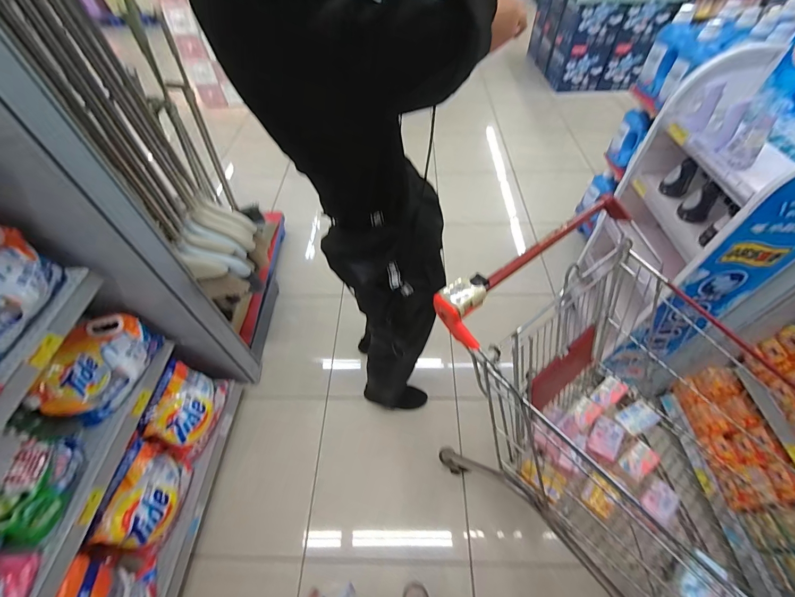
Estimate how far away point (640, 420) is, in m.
0.943
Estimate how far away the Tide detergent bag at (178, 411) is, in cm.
129.0
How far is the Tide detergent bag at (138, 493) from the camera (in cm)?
112.1
